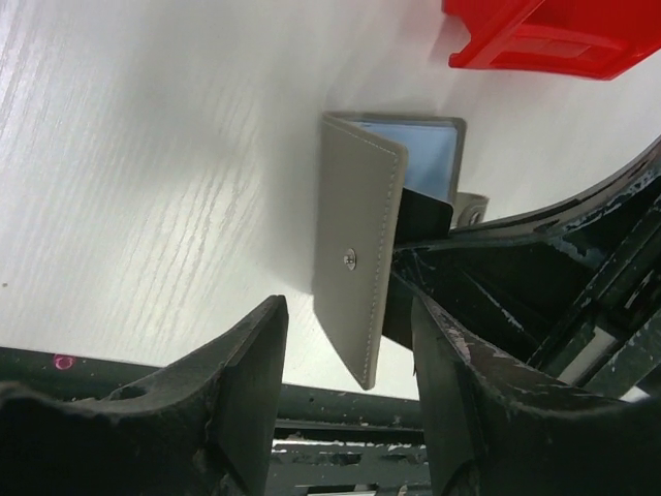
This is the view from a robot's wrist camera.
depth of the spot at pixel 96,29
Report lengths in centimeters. 16.4 centimeters
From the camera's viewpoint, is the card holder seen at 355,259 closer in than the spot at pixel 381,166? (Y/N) N
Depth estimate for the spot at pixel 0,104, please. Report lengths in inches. 6.3 inches
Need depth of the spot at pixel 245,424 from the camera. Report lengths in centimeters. 9.0 centimeters
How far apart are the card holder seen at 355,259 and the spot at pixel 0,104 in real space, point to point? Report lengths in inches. 5.6 inches
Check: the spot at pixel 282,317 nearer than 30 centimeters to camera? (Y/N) Y
